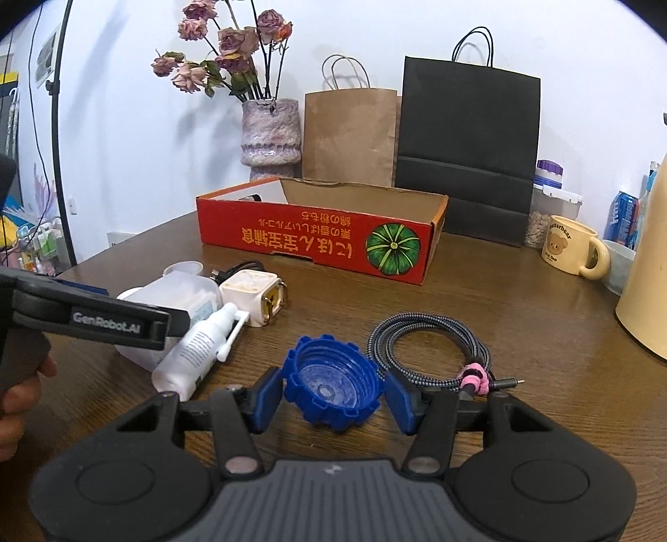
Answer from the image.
Is the large blue ridged cap located at <334, 385> more than 73 millimetres in width? Answer yes or no. Answer: no
The yellow mug located at <568, 243> vs the large blue ridged cap located at <334, 385>, which is nearer the lens? Answer: the large blue ridged cap
